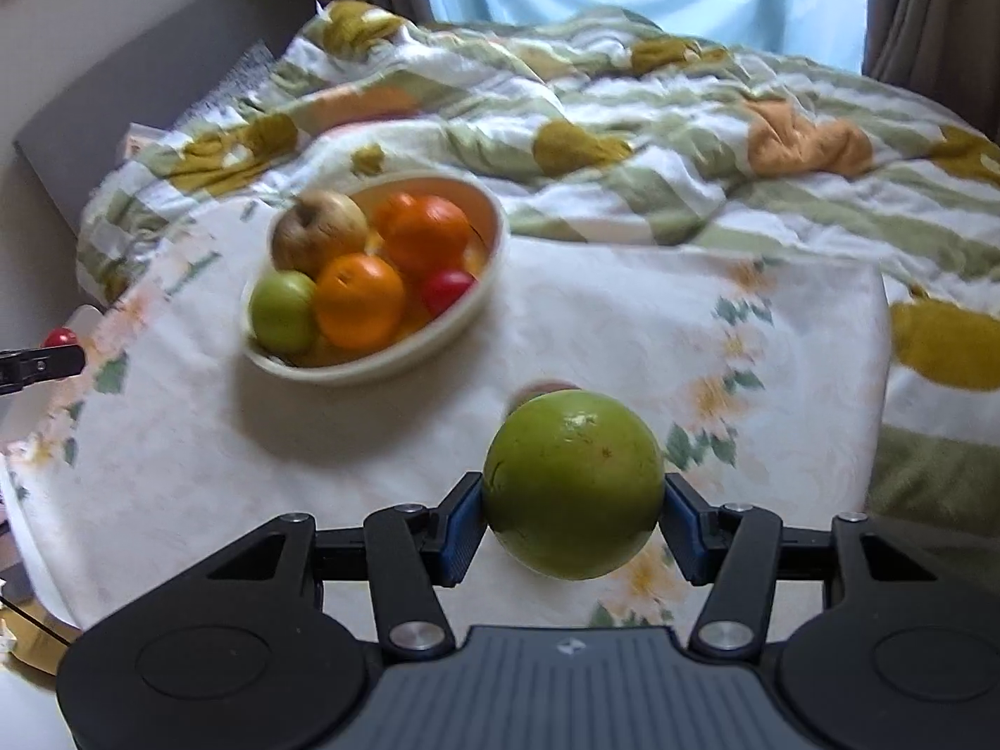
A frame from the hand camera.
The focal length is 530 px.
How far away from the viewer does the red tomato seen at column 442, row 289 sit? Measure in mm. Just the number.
297
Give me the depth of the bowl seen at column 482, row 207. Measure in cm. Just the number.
34.7
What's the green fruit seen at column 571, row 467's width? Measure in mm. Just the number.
42
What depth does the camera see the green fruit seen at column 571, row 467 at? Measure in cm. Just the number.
11.1
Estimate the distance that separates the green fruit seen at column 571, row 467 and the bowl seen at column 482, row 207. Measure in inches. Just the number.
10.8
